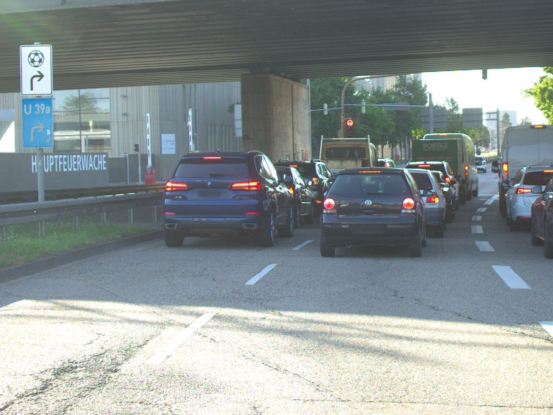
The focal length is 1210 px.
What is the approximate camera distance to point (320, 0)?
88.1 feet

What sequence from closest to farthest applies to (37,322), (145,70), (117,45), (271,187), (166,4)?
(37,322), (271,187), (166,4), (117,45), (145,70)

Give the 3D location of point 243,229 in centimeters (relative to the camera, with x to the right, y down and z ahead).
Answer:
(-58, 38, 2130)

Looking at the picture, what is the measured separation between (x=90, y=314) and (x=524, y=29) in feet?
81.5

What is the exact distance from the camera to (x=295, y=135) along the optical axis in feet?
156

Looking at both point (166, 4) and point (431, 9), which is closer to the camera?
point (166, 4)

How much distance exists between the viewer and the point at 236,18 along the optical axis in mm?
29867

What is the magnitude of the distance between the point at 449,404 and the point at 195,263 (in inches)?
413

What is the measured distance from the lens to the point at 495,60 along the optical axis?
1843 inches

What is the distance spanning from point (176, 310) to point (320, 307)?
1.51m

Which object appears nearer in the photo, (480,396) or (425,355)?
(480,396)

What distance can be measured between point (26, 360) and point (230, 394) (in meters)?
2.11

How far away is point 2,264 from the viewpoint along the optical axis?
15.7 m

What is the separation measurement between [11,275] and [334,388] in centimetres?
814

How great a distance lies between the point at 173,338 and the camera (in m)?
10.3

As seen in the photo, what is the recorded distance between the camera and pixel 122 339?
10.3 metres

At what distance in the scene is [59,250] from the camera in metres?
18.3

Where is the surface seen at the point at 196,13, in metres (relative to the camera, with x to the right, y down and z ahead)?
(-1.90, -4.58, 28.89)

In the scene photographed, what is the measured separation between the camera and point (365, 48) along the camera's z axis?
3986cm

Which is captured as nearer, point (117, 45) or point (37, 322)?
point (37, 322)

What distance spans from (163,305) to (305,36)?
75.4 ft

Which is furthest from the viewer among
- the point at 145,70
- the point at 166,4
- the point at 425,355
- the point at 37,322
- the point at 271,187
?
the point at 145,70

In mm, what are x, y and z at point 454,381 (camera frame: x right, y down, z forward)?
(1234, 1203, 8392)
